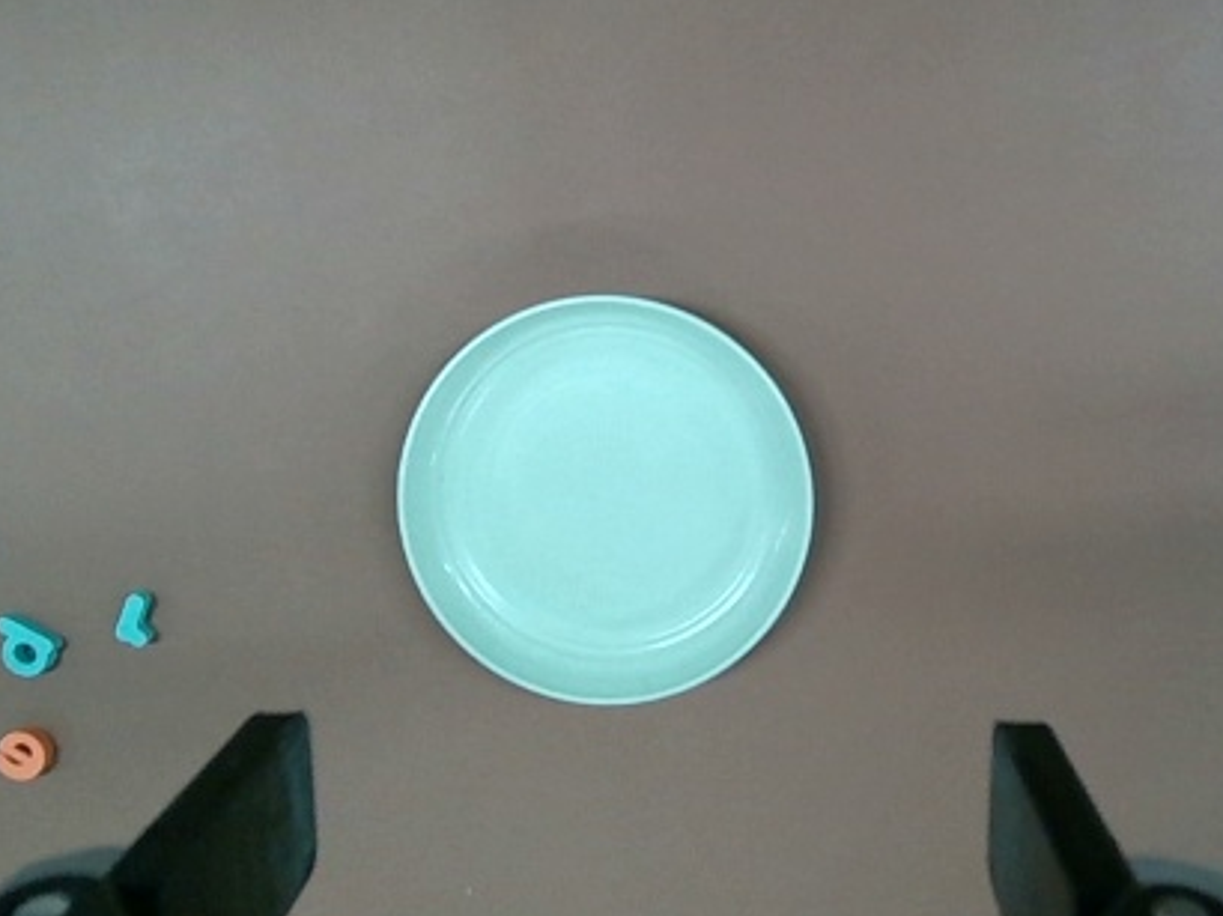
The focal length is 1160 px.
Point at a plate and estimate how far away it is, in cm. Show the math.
Pixel: (607, 458)
Edge pixels: (398, 499), (812, 499)
Apparent span = 812 - 398 = 414 px
Physical span: about 20.0 cm
Depth = focal length * physical span / apparent span = 1160 * 20.0 / 414 = 56.0 cm
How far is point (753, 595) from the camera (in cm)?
56.5
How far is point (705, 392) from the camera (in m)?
0.565
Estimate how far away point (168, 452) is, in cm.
57.9
